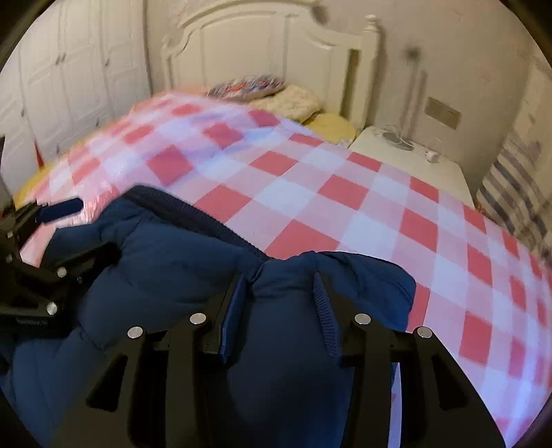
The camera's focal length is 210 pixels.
Operator: Is it pixel (x=403, y=299) or pixel (x=363, y=194) that's closer to the camera? Reply in plain English.
Robot: Looks like pixel (x=403, y=299).
Operator: Check whether the distance from the camera to pixel (x=173, y=281) exceeds 6.5 cm. Yes or no?
Robot: yes
Operator: Which is farther out, pixel (x=108, y=197) or the jacket at (x=286, y=293)? Reply in plain English.
Robot: I'd go with pixel (x=108, y=197).
Operator: which of pixel (x=379, y=357) and pixel (x=123, y=137) does the camera see from farther away
Reply in plain English.
Robot: Pixel (x=123, y=137) lies farther out.
Operator: What is the Euclidean distance between the jacket at (x=286, y=293) and pixel (x=173, y=281)? Reply in plain English.
Robot: I'd say 7.3 cm.
Operator: Check whether the distance from the camera to pixel (x=361, y=284) is below 29 cm. Yes or no?
Robot: yes
Operator: How far would I have to move to get from pixel (x=108, y=197) to pixel (x=379, y=357) in a straight line? Reply in plain English.
Robot: That's roughly 33.8 cm.
Operator: Could you tell me how far apart pixel (x=363, y=194) and pixel (x=361, y=284) really are? Reply in plain English.
Robot: approx 18.8 cm
